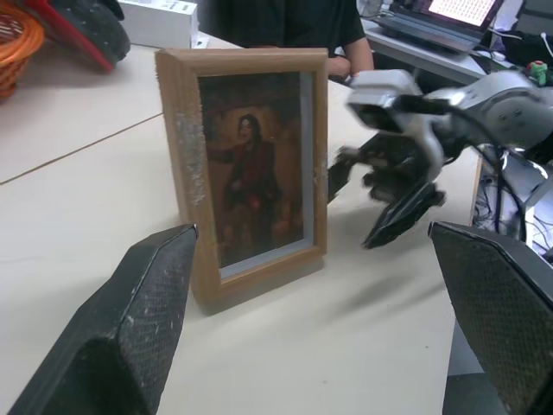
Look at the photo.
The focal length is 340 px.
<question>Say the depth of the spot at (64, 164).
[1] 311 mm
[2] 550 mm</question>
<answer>1</answer>
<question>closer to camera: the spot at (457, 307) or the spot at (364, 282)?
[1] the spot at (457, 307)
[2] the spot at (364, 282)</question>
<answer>1</answer>
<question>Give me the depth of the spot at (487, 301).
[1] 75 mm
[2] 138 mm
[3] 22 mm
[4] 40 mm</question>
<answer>1</answer>
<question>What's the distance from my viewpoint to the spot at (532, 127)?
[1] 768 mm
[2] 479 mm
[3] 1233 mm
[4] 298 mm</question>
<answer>4</answer>
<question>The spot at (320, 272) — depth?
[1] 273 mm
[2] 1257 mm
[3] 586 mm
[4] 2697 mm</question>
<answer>1</answer>
